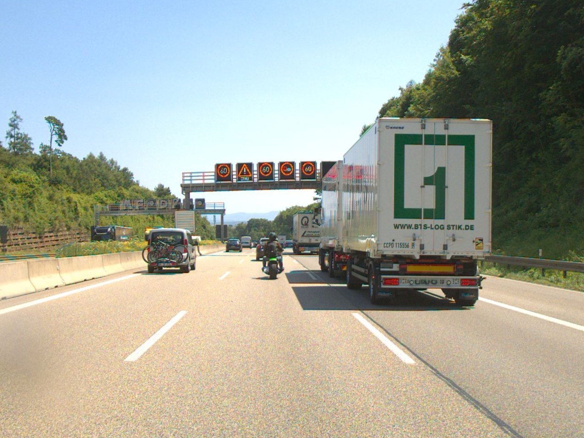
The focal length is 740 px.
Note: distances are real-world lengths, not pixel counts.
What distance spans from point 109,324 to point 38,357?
3.44 meters

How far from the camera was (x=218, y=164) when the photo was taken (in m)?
66.4

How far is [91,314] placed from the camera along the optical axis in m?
14.1

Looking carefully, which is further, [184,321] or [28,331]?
[184,321]

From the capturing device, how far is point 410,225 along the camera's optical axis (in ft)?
51.3

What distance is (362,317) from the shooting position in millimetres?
13777

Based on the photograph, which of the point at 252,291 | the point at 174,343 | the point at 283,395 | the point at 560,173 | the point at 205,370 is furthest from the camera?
the point at 560,173

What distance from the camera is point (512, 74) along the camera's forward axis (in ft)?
187

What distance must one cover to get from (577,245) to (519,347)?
22.0 meters

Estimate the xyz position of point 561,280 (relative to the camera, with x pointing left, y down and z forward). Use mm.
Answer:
(-8874, 1925, 24271)

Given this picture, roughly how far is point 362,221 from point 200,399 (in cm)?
1254

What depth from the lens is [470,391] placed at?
280 inches

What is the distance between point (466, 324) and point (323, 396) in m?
6.49

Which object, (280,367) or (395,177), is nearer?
(280,367)

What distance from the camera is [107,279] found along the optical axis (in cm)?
2534

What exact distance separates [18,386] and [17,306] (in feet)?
28.4

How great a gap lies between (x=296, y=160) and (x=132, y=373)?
58949 millimetres

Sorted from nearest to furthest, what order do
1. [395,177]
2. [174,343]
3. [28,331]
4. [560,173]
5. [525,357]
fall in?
[525,357] < [174,343] < [28,331] < [395,177] < [560,173]

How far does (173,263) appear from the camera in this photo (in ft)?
94.9

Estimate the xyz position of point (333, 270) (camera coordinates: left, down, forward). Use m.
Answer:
(-1.55, 1.86, 27.87)

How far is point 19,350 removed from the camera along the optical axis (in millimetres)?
9475

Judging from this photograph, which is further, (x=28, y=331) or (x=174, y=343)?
(x=28, y=331)

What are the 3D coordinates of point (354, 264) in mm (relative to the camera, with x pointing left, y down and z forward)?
(-1814, 1250, 21170)
